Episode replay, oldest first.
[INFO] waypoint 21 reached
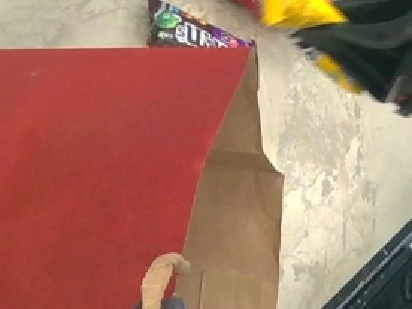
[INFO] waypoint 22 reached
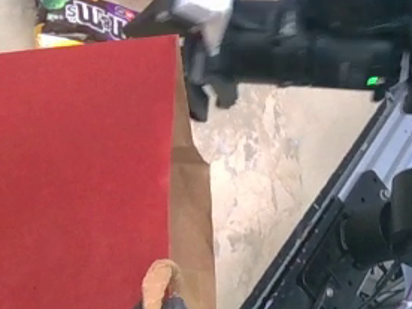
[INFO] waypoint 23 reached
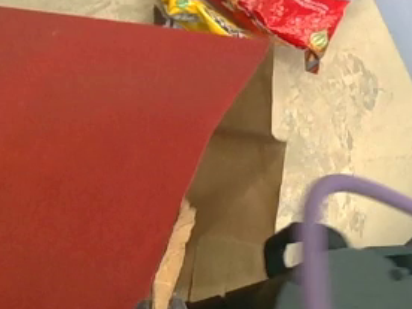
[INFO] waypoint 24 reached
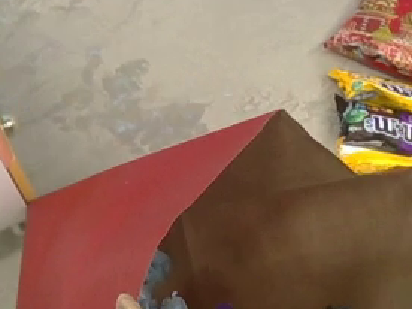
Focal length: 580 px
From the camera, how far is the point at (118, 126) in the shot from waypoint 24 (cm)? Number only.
62.4
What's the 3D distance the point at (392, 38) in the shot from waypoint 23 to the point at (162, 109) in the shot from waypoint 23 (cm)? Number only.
71.6
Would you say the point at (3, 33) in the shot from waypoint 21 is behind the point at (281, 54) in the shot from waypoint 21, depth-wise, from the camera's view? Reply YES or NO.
NO
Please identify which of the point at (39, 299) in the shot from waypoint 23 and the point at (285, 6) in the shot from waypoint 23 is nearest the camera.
point at (39, 299) in the shot from waypoint 23
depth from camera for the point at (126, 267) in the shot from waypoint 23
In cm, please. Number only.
17.7
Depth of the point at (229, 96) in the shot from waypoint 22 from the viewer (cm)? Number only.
41.8
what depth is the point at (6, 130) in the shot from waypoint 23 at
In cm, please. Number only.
21.6
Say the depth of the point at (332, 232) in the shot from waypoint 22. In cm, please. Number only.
64.3
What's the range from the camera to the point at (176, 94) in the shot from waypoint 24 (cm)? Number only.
64.9
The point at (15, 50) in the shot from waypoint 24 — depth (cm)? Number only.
65.9
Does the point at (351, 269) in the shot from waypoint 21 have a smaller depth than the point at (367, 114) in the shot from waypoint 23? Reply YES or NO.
YES
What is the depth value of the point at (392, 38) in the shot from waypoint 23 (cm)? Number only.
85.5
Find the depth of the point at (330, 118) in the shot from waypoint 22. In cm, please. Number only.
72.3
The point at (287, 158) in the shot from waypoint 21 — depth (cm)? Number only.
61.5
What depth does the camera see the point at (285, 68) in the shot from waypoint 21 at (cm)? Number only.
65.2
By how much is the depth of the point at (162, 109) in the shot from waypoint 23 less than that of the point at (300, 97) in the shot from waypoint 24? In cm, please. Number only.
44.7
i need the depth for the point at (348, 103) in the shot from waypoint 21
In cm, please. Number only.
69.1
